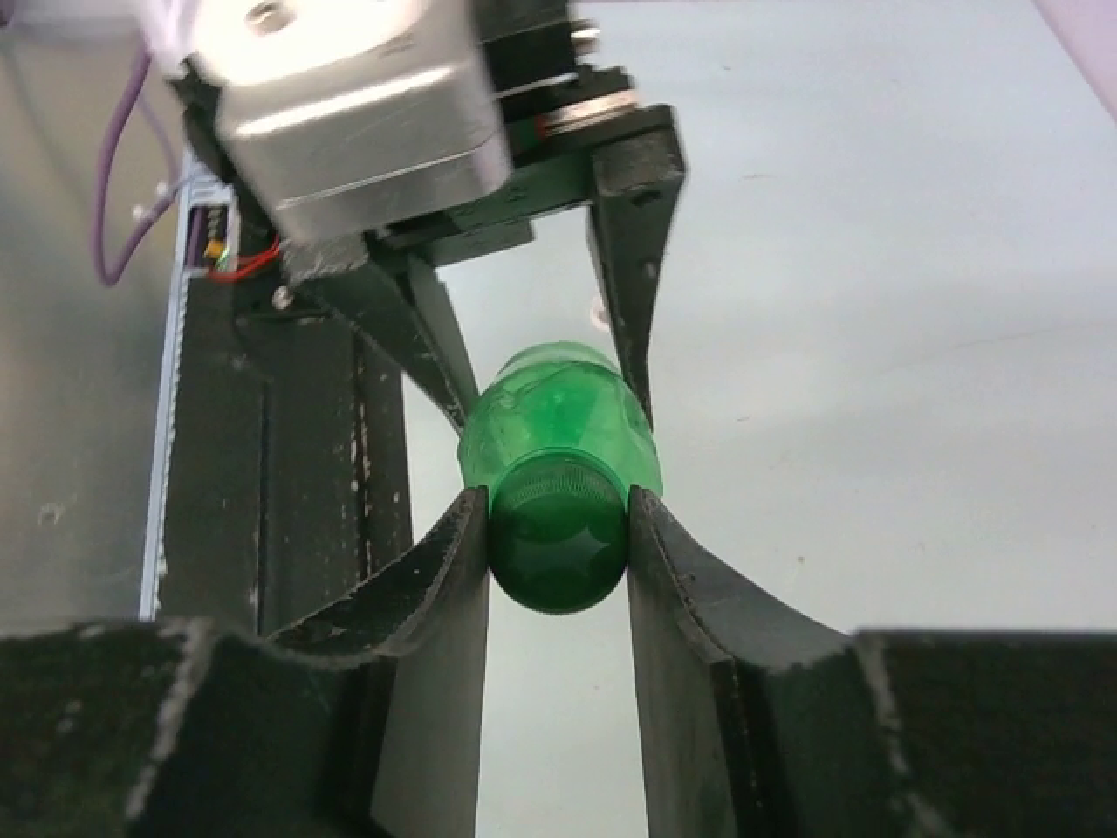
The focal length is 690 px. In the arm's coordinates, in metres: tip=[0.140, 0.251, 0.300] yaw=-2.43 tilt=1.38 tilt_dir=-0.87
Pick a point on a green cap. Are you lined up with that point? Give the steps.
Green cap: pixel (555, 515)
Going straight down, the gripper lands at: (560, 500)
Gap right in the image ≈ -0.002 m
Gap up in the image ≈ -0.007 m
Image right, in the arm's axes = (cos(yaw), sin(yaw)) = (cos(-2.43), sin(-2.43)) = (-0.757, -0.653)
Image up, in the arm's axes = (-sin(yaw), cos(yaw)) = (0.653, -0.757)
Move = gap right × image right + gap up × image up = -0.002 × (-0.757, -0.653) + (-0.007) × (0.653, -0.757) = (-0.003, 0.007) m
Target = tip + move = (0.140, 0.251) + (-0.003, 0.007) = (0.137, 0.258) m
Distance to move = √((-0.003)² + 0.007²) = 0.008 m
Lined up (within 0.02 m)? 0.008 < 0.02, so yes
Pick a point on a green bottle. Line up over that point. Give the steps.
Green bottle: pixel (555, 437)
Going straight down, the gripper lands at: (560, 500)
Gap right in the image ≈ -0.001 m
Gap up in the image ≈ 0.016 m
Image right, in the arm's axes = (cos(yaw), sin(yaw)) = (cos(-2.43), sin(-2.43)) = (-0.757, -0.653)
Image up, in the arm's axes = (-sin(yaw), cos(yaw)) = (0.653, -0.757)
Move = gap right × image right + gap up × image up = -0.001 × (-0.757, -0.653) + 0.016 × (0.653, -0.757) = (0.011, -0.011) m
Target = tip + move = (0.140, 0.251) + (0.011, -0.011) = (0.151, 0.240) m
Distance to move = √(0.011² + (-0.011)²) = 0.016 m
Already lined up (within 0.02 m)? 0.016 < 0.02, so yes
